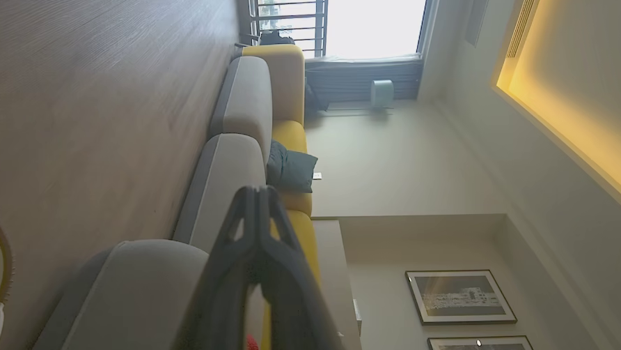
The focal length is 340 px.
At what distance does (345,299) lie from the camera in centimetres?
193.2

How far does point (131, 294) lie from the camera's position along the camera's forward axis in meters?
0.613

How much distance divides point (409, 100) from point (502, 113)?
3.934 ft

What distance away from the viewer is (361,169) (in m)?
2.961

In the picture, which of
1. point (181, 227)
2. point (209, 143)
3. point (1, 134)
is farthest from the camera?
point (209, 143)

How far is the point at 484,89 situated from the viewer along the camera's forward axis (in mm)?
3060

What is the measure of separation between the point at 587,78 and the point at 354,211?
1.674m

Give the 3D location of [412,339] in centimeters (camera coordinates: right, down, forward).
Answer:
(59.8, 98.2, 217.0)

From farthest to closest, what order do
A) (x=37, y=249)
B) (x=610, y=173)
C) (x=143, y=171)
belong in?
(x=610, y=173) → (x=143, y=171) → (x=37, y=249)

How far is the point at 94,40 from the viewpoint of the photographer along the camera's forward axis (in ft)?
2.617

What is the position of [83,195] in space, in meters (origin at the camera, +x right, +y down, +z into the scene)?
(-0.549, 0.052, 0.762)

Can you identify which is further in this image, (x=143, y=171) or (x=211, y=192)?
(x=211, y=192)

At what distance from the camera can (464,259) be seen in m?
2.624

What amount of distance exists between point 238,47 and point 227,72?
1.867 ft

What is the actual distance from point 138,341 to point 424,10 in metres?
3.859

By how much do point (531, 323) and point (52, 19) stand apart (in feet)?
9.301

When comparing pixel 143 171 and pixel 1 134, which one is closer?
pixel 1 134

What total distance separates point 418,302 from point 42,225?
2.231 metres

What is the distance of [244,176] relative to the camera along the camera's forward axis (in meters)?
1.526

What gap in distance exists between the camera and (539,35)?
102.66 inches

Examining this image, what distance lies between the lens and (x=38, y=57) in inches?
23.64

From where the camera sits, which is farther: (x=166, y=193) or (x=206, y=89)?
(x=206, y=89)

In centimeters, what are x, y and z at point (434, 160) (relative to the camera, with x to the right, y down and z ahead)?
(105.3, -13.5, 310.1)
